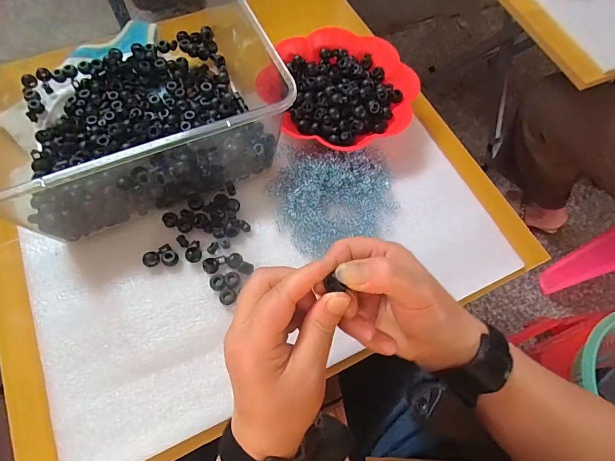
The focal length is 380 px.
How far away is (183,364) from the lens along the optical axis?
38.3 cm

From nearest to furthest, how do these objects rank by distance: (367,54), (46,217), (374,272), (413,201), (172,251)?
(374,272) < (46,217) < (172,251) < (413,201) < (367,54)

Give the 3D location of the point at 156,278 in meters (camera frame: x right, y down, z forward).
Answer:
(-0.165, 0.052, 0.417)

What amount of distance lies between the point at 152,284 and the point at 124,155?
0.157 m

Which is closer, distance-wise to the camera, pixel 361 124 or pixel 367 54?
pixel 361 124

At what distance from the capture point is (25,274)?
413 millimetres

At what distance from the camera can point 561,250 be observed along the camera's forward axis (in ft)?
3.178

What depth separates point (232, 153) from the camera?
0.425m

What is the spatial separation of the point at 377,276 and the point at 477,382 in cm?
13.1

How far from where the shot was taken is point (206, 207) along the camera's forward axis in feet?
1.486

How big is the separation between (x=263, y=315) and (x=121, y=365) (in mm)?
221

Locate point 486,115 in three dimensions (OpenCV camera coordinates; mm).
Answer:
(519, -334, 1101)

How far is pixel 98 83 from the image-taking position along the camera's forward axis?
50.8 cm

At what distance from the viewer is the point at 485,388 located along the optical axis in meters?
0.295

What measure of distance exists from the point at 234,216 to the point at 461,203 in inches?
11.12

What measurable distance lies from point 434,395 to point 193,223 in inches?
12.06

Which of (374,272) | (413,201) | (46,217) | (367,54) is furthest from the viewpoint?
(367,54)

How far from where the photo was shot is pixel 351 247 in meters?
0.291

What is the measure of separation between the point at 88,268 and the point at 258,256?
185 millimetres

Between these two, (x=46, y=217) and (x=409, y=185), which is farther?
(x=409, y=185)

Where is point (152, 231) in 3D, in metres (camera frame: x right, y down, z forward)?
(-0.177, 0.001, 0.435)

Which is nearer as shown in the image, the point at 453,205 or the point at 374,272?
the point at 374,272

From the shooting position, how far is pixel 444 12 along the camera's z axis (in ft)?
4.442
